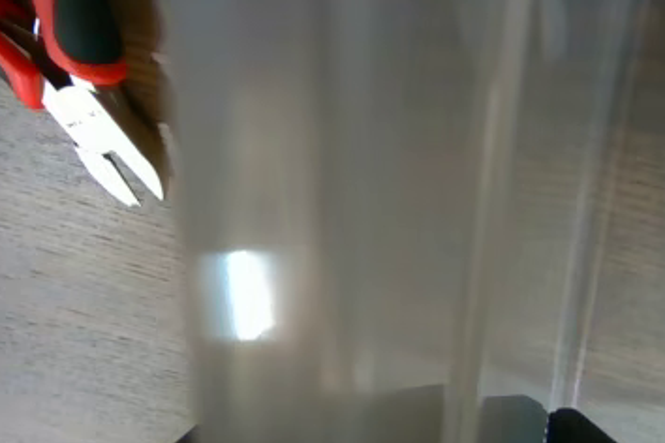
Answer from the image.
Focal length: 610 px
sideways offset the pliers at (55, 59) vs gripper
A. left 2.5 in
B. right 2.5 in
A
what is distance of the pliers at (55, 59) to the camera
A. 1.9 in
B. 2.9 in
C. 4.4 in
C
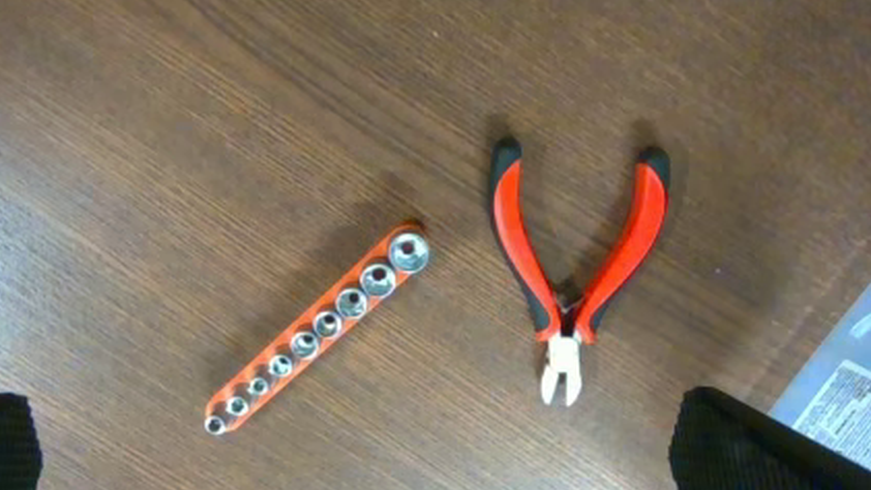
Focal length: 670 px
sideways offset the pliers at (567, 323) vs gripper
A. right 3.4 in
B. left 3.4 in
A
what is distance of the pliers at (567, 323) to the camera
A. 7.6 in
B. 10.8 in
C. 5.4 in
B
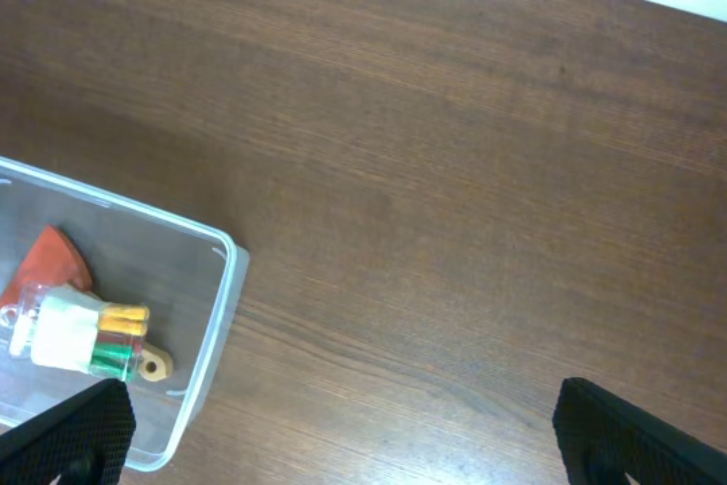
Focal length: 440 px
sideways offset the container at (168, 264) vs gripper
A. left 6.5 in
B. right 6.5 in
A
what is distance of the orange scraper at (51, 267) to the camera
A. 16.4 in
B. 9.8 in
A
